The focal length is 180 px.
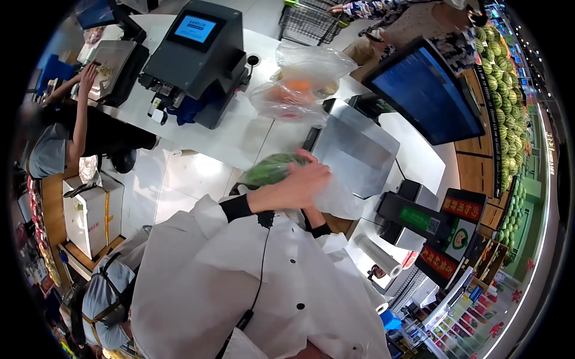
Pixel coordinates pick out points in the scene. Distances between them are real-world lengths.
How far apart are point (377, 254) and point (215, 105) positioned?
99.0 centimetres

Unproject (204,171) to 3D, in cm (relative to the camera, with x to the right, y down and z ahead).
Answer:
(-70.1, -11.2, 138.1)

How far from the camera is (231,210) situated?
1.241 ft

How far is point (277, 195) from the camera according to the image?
39.2 centimetres

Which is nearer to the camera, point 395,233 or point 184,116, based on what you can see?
point 184,116

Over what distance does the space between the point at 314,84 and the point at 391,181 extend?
2.140ft

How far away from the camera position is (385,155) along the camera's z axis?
2.293 ft

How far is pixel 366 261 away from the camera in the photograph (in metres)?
1.01

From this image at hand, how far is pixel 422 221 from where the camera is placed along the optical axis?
61.2cm

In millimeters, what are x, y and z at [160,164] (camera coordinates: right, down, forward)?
(-1132, -176, 1299)

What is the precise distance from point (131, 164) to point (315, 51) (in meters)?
1.71

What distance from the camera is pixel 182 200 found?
4.469 feet

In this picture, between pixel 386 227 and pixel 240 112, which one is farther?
pixel 386 227

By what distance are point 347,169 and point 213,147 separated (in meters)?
0.54

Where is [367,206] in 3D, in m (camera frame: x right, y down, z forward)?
(0.392, 0.115, 0.890)

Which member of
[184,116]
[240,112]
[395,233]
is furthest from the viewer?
[395,233]

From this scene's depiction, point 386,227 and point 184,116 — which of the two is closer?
point 184,116

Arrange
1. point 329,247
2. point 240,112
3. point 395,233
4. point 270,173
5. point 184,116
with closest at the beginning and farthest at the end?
point 329,247, point 270,173, point 184,116, point 240,112, point 395,233

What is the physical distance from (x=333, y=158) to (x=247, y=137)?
34.8 centimetres

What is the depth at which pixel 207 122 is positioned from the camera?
2.027ft

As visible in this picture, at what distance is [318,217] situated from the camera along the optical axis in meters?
0.48

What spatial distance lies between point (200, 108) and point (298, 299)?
656 millimetres

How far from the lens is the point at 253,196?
1.277 ft
